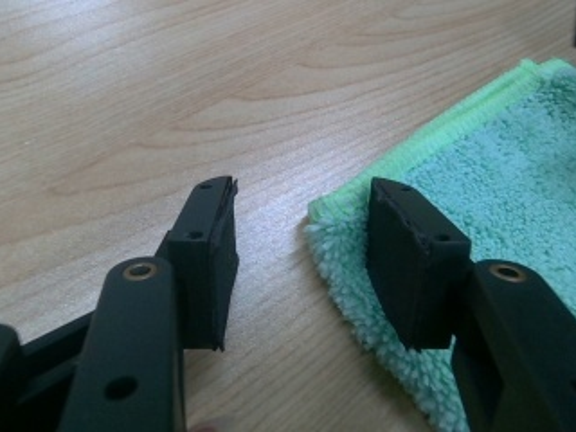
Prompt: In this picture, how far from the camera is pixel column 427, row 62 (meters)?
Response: The camera is 0.157 m from pixel column 427, row 62.

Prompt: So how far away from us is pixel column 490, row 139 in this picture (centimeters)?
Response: It's about 12.8 cm away.

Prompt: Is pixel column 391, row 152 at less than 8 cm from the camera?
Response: Nope.

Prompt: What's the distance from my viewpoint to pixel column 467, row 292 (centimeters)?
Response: That's 7.3 cm.

